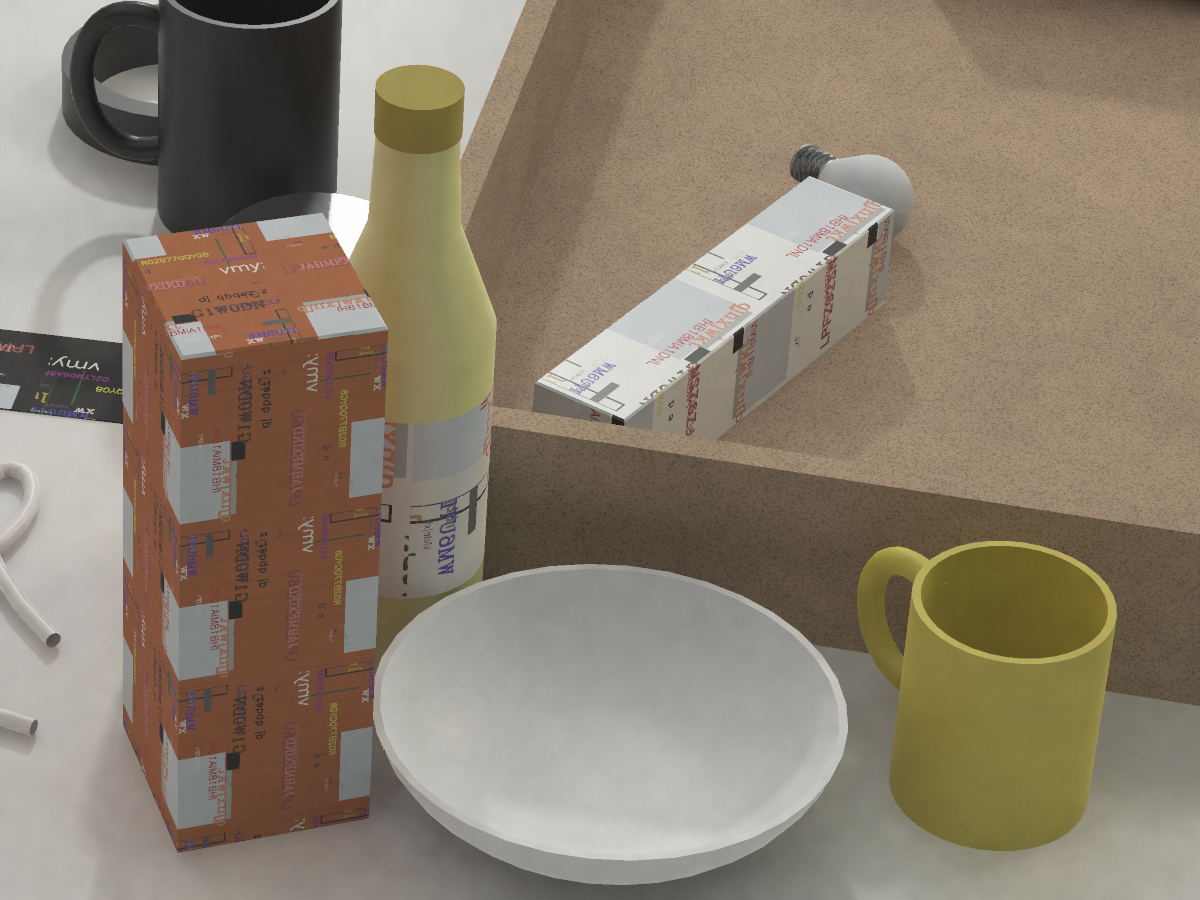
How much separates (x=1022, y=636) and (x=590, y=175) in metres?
0.396

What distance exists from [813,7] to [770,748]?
1.812 feet

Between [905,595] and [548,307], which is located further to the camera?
[548,307]

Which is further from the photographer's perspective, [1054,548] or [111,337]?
[111,337]

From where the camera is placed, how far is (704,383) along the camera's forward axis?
171.6cm

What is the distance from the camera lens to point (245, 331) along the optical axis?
4.677ft

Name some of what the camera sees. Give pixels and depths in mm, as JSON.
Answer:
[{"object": "box", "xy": [251, 527], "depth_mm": 1459}]

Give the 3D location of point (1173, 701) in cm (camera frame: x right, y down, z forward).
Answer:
(20.8, 9.1, 163.0)

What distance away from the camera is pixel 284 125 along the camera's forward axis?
1.808 meters

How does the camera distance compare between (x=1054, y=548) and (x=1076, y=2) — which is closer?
(x=1054, y=548)

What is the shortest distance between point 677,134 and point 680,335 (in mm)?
232

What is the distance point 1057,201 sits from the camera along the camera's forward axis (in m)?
1.906

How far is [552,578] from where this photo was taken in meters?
1.607

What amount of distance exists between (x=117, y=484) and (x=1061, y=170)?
0.462 m

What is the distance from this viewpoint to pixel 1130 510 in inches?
62.88

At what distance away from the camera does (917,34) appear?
6.619ft

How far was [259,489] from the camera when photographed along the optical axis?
57.14 inches

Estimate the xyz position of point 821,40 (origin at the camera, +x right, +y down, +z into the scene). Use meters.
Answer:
(0.099, -0.183, 2.008)
